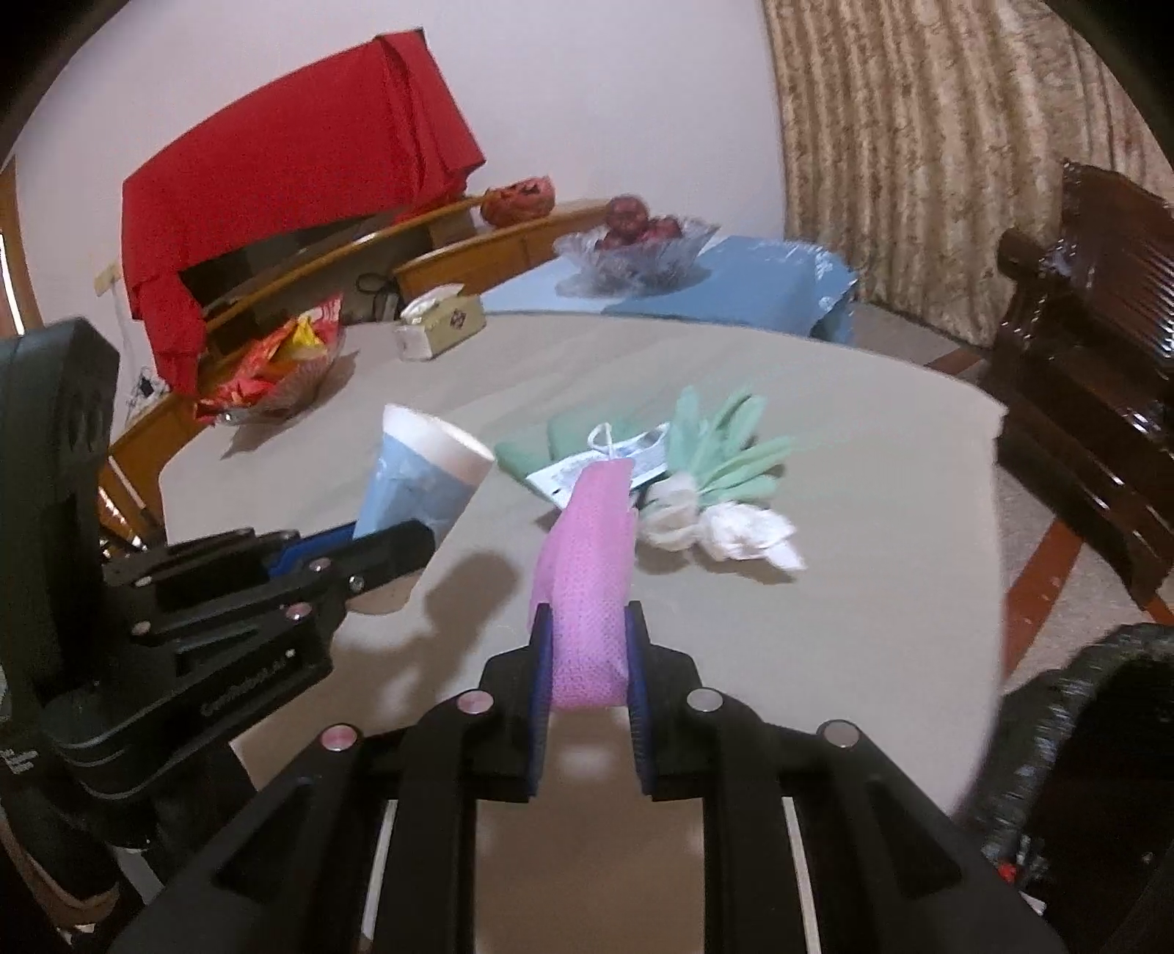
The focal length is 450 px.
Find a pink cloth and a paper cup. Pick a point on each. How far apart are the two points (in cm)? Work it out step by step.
Pink cloth: pixel (589, 578), depth ≈ 12.6 cm
Paper cup: pixel (423, 479), depth ≈ 14.5 cm
Gap across the image ≈ 6.3 cm
Depth gap = 14.5 - 12.6 = 1.9 cm
Straight-line distance = sqrt(gap across the image^2 + depth gap^2) = sqrt(6.3^2 + 1.9^2) = 6.6 cm
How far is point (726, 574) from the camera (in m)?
0.241
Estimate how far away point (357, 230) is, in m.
1.116
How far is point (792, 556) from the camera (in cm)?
21.8
